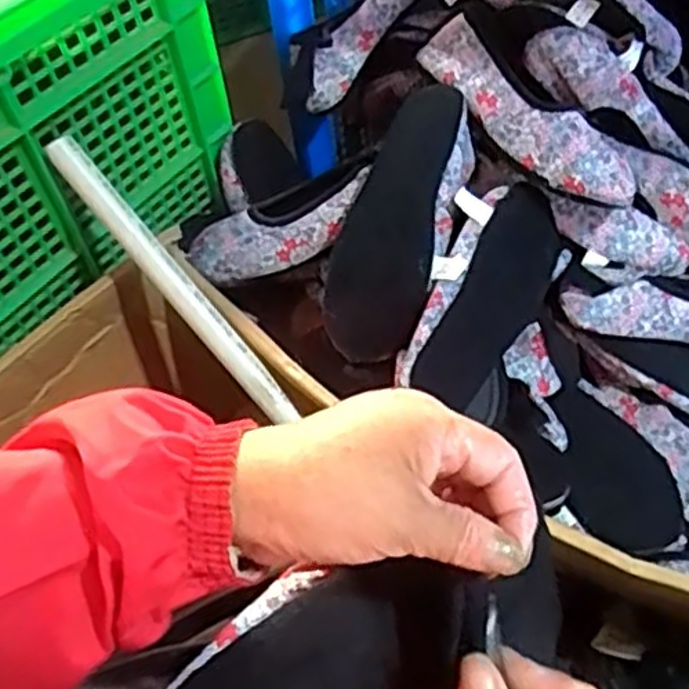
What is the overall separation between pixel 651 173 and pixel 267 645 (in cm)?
55.2

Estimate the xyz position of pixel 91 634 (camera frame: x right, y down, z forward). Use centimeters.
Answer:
(-10.0, 11.5, 35.4)

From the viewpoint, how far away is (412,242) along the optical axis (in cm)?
70.2

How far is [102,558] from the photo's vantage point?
32.1 cm

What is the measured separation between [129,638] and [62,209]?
0.464 meters

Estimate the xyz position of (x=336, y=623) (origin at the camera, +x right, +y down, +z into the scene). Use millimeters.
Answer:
(-3, 127, 401)

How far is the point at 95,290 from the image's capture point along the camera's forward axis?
73.1 cm

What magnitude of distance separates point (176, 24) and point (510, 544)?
1.784 feet

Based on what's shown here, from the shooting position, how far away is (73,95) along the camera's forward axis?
66.6 centimetres

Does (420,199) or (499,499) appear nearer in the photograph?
(499,499)

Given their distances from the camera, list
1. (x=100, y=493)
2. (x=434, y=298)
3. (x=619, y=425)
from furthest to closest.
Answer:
(x=619, y=425) > (x=434, y=298) > (x=100, y=493)

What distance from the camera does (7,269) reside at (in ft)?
2.339

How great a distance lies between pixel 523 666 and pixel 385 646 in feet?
0.262

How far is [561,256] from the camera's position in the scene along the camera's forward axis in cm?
78.5

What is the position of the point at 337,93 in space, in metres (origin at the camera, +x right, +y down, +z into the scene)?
(-0.007, -0.257, 0.854)

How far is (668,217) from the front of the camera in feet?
2.478

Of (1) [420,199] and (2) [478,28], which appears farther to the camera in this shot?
(2) [478,28]

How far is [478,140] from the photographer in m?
0.789

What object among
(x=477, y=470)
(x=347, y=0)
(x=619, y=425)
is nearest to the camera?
(x=477, y=470)

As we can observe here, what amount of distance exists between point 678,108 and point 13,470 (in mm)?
724

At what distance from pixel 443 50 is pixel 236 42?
0.677m

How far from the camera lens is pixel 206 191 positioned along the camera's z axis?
0.855 meters

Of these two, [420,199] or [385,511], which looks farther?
[420,199]
